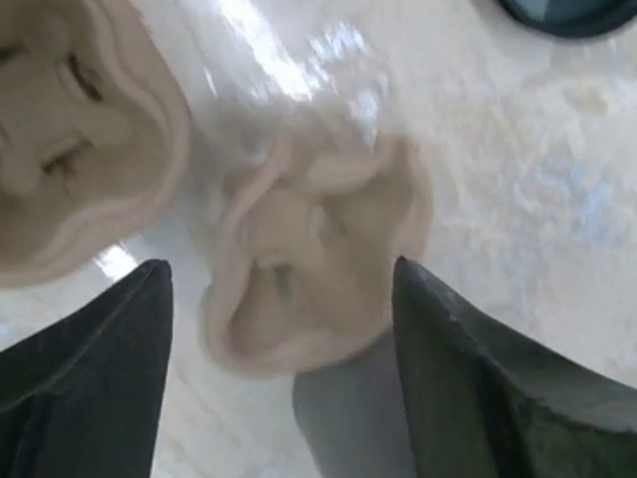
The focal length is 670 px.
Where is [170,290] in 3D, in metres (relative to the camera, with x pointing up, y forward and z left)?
(-0.011, 0.149, 0.033)

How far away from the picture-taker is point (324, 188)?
0.28m

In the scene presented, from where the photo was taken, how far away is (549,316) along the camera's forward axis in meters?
0.38

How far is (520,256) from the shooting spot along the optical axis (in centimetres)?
36.5

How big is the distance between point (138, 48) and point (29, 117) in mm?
66

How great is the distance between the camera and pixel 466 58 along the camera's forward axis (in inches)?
12.43

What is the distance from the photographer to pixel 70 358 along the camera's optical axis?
89 millimetres

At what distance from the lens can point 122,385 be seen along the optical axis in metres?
0.10

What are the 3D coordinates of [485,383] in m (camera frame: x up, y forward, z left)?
(-0.017, 0.083, -0.020)

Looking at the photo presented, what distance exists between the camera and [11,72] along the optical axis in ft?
0.81

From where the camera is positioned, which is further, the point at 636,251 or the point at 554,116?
the point at 636,251

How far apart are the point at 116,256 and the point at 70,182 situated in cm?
6.1

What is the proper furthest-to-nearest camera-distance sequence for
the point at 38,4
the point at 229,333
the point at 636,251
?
1. the point at 636,251
2. the point at 229,333
3. the point at 38,4

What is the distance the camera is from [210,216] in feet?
1.01

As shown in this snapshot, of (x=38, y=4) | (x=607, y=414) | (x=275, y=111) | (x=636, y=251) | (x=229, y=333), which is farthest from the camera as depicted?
(x=636, y=251)

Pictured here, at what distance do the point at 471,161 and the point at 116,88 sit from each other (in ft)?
0.60

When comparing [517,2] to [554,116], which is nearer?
[517,2]

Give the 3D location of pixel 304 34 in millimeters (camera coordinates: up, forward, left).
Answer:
(91, 291, 6)

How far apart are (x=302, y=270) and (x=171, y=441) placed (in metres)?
0.12

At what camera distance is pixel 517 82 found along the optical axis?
0.33 m

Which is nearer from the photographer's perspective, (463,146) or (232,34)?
(232,34)

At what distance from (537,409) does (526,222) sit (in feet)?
0.99

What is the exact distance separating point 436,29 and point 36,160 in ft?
0.61
